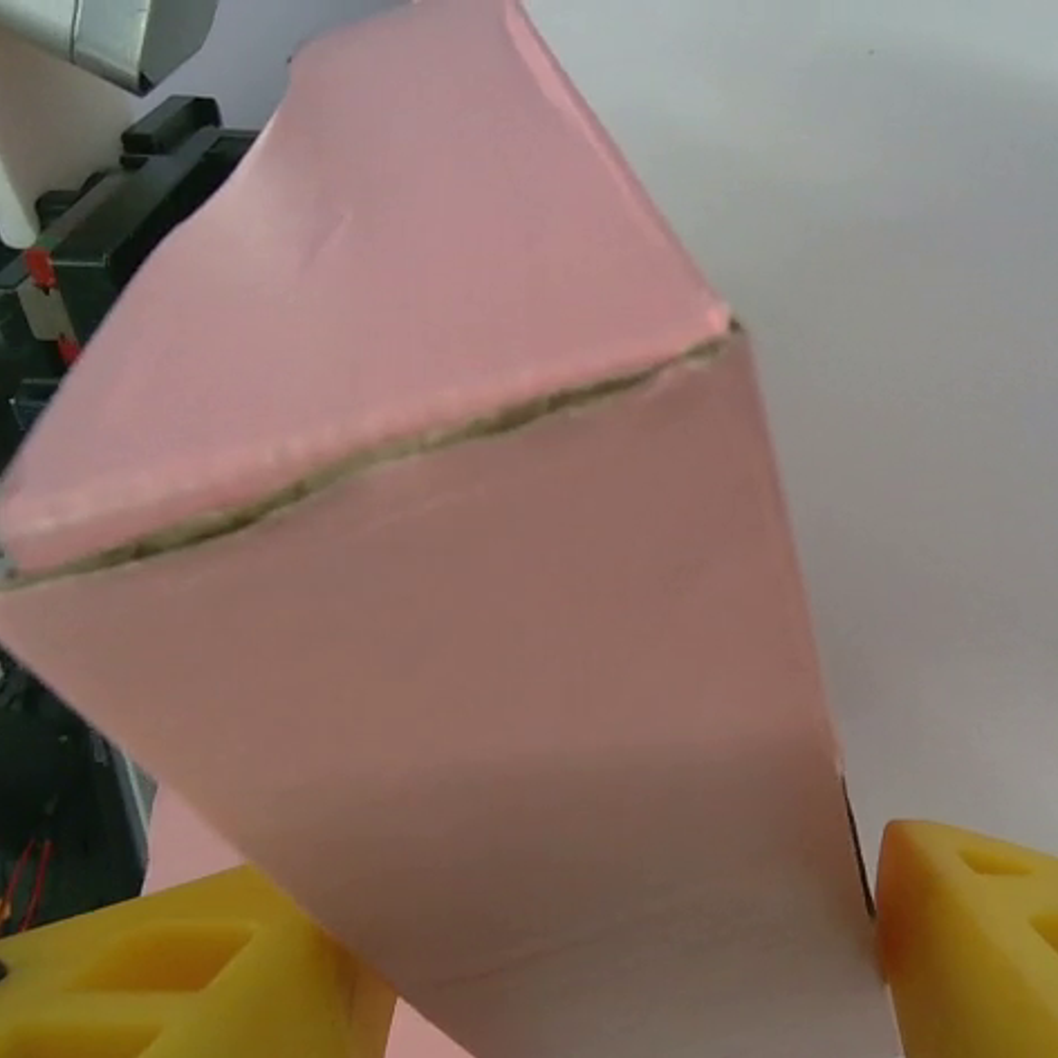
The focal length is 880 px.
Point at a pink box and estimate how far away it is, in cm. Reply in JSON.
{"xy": [395, 536], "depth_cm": 4.8}
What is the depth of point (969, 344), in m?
0.258
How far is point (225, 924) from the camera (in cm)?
7.1
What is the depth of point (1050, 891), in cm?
7.4
